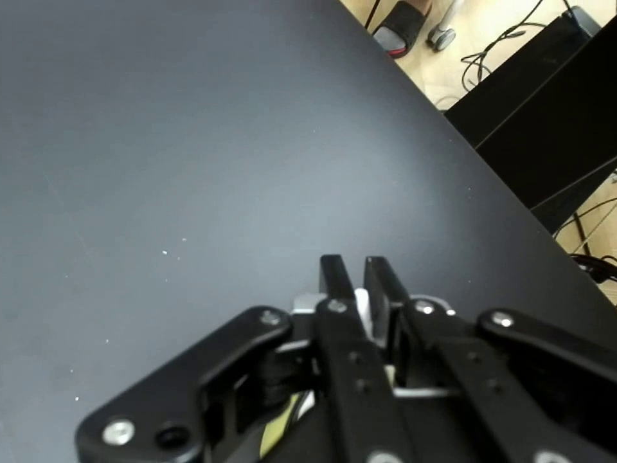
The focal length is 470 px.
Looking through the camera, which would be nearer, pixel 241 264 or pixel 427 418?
pixel 427 418

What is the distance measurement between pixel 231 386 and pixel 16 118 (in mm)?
251

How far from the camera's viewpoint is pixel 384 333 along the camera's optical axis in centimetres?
14.5

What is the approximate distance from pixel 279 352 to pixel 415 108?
0.259 metres

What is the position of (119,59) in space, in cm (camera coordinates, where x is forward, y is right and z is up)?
(29.8, -12.3, 11.2)

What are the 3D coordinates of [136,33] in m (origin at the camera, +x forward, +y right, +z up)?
(0.308, -0.115, 0.132)

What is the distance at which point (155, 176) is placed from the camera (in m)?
0.274

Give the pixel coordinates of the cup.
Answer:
(277,429)

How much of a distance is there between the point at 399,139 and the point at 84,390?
242 mm

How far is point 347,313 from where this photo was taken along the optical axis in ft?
0.418

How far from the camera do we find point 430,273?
11.48 inches

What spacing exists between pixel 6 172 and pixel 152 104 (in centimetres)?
9.4

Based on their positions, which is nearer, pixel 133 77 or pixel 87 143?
pixel 87 143

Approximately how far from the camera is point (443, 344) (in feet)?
0.344

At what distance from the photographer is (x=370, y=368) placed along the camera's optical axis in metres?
0.097

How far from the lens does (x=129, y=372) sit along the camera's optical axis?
23.3 cm

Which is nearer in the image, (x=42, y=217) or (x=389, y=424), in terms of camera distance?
(x=389, y=424)

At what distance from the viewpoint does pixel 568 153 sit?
0.418 meters
